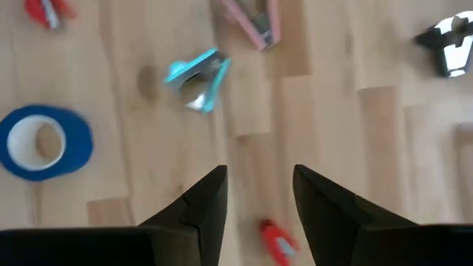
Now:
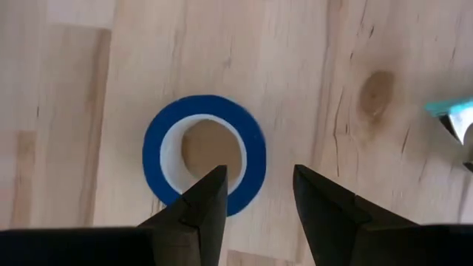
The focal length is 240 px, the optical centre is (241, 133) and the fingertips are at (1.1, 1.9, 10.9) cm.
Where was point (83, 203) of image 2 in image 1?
out of view
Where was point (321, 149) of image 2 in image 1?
[124, 122]
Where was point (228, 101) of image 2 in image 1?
[54, 106]
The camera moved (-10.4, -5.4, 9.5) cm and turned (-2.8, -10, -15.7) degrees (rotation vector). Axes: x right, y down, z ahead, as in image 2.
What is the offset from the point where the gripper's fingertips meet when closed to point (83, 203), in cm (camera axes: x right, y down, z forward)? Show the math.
In image 1: out of view, so can't triangulate
Estimated depth: about 15.1 cm
Right of the camera: about -10.1 cm
Down from the camera: about 4.5 cm
Offset = (right, down, depth) - fingertips = (-10.1, 4.5, 15.1) - (1.1, 1.9, 10.9) = (-11.2, 2.6, 4.2) cm
Is that point where the fingertips would close? no
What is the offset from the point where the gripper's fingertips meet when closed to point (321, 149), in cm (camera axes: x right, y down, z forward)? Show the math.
In image 1: (124, 122)
Lens distortion: small
Corrected for the turn = (124, 122) rotated by (2.8, 10, 15.7) degrees = (180, 87)
Parallax in x = 180 - 321 = -141 px
Pixels from centre = 180 - 241 = -61 px
Depth = (focal length * move right - pixels from centre * move ahead) / parallax = (240 * (-10.4) - (-61) * 9.5) / (-141) = (-2496 - (-579.5)) / (-141) = -1916.5 / (-141) = 13.6 cm
Right of the camera = (x - centre x) * depth / focal length = (321 - 241) * 13.6 / 240 = 4.5 cm
Down from the camera = (y - centre y) * depth / focal length = (149 - 133) * 13.6 / 240 = 0.9 cm
Offset = (right, down, depth) - fingertips = (4.5, 0.9, 13.6) - (1.1, 1.9, 10.9) = (3.4, -1.0, 2.7) cm
Is that point where the fingertips would close? no
